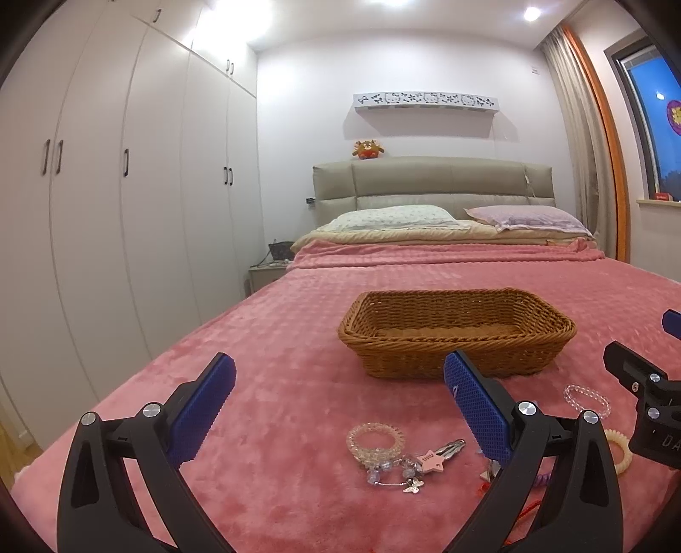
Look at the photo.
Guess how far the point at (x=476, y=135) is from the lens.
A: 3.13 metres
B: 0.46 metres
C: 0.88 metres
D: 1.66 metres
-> D
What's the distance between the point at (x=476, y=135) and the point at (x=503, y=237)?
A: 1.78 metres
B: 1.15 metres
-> B
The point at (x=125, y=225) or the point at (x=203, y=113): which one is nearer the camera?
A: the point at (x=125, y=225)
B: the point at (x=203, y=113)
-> A
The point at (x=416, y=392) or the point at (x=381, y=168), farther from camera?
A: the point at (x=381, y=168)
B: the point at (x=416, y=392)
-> A
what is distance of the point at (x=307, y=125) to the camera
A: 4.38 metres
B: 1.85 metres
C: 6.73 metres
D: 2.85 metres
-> B
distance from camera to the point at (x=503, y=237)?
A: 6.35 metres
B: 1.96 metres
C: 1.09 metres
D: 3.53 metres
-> C
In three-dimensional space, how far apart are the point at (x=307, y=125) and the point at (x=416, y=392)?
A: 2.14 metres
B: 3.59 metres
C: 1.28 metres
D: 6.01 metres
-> A
